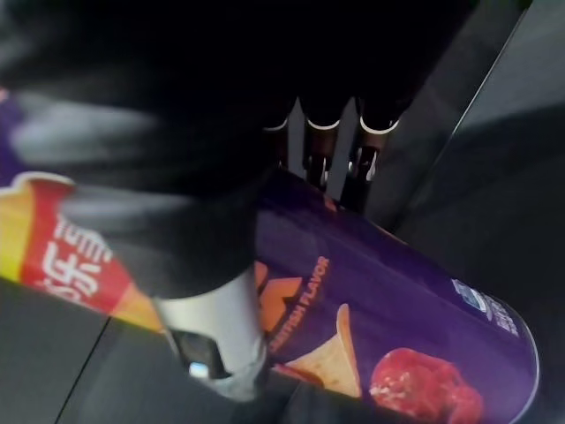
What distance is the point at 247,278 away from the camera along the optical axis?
64mm

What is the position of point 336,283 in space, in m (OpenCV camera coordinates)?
(0.020, 0.020, 0.085)

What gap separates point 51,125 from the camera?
0.042m

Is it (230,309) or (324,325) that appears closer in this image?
(230,309)

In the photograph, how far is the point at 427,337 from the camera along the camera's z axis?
0.095 metres

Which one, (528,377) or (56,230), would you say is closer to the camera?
(56,230)

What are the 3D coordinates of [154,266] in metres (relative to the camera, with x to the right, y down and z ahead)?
(-0.025, 0.009, 0.055)

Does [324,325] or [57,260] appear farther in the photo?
[324,325]

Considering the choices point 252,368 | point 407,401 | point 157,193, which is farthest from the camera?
point 407,401

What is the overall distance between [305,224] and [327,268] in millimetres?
15

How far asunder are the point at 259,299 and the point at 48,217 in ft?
0.182

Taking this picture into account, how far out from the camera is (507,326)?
0.361 ft

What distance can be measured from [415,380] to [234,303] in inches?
3.11

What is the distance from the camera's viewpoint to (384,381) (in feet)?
0.311

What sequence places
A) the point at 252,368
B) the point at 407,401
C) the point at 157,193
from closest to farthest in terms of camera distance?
the point at 157,193 → the point at 252,368 → the point at 407,401

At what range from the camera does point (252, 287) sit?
66mm

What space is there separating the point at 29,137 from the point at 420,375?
128mm

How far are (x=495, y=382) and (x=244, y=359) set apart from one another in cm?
10.3

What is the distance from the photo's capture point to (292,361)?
8.8 cm

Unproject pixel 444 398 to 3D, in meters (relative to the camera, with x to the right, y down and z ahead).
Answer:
(0.063, 0.066, 0.099)

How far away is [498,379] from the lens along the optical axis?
10.2 cm

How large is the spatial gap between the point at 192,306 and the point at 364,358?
0.064 meters

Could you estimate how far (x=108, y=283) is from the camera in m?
0.069
